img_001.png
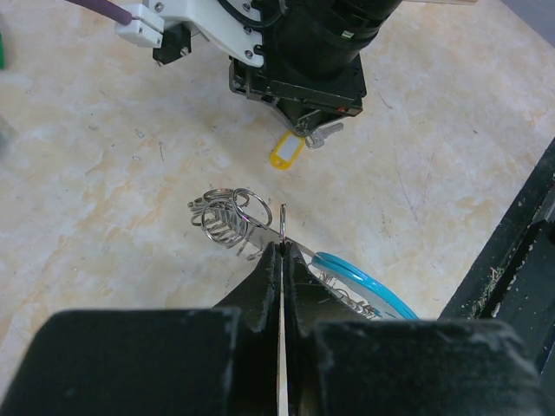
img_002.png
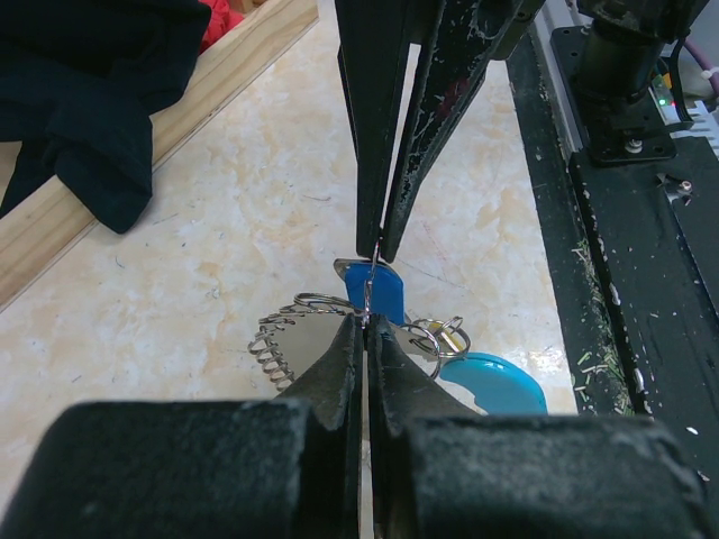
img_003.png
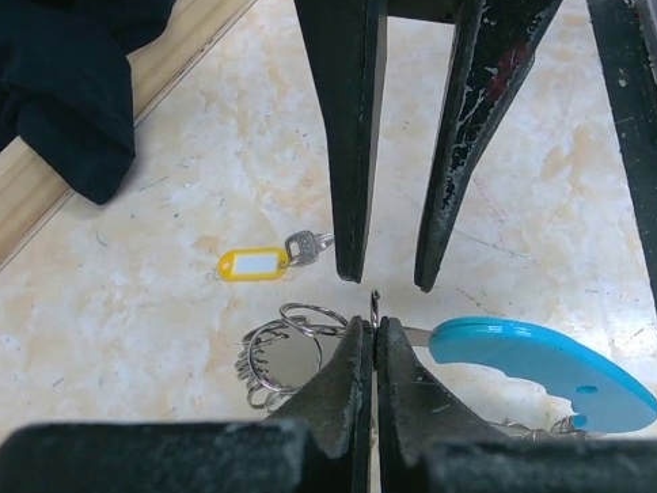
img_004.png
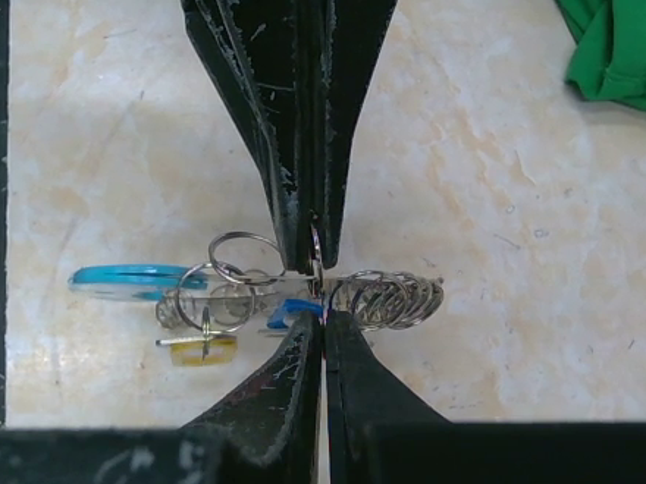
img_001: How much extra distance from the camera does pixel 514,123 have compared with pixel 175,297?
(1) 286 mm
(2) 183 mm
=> 2
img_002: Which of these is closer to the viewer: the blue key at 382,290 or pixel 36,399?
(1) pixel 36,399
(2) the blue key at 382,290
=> 2
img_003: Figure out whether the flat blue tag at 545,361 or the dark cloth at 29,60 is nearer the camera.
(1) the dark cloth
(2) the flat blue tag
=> 2
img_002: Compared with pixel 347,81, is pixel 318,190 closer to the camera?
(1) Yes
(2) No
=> 2
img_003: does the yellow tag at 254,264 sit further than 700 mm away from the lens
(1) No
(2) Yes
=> 1
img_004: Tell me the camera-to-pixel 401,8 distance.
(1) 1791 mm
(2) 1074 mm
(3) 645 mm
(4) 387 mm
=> 4
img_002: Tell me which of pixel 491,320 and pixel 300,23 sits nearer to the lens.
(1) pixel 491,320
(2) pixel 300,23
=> 1
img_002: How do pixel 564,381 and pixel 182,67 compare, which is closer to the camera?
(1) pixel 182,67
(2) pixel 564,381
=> 2
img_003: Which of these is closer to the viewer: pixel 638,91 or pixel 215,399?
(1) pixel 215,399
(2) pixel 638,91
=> 1
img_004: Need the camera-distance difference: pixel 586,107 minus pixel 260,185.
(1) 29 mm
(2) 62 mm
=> 2
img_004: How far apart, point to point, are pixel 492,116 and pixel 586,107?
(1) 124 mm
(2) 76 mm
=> 2
